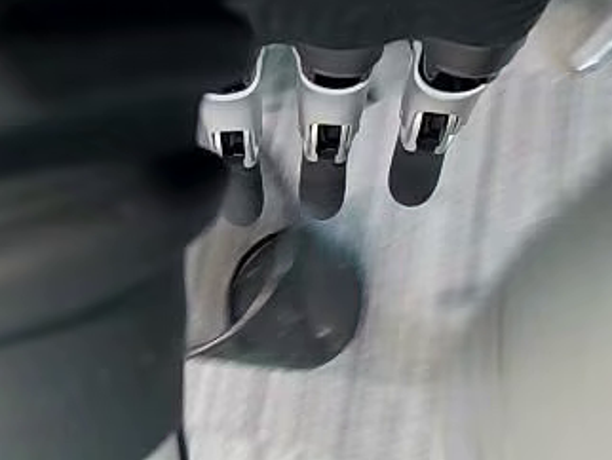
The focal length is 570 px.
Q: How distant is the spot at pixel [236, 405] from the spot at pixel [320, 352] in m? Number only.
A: 0.147
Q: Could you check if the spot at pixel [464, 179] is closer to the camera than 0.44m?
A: No.
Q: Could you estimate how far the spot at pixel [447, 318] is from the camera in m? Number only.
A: 0.629
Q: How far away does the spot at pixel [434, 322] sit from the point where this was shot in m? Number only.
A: 0.635
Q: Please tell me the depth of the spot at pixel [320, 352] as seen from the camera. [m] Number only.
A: 0.647
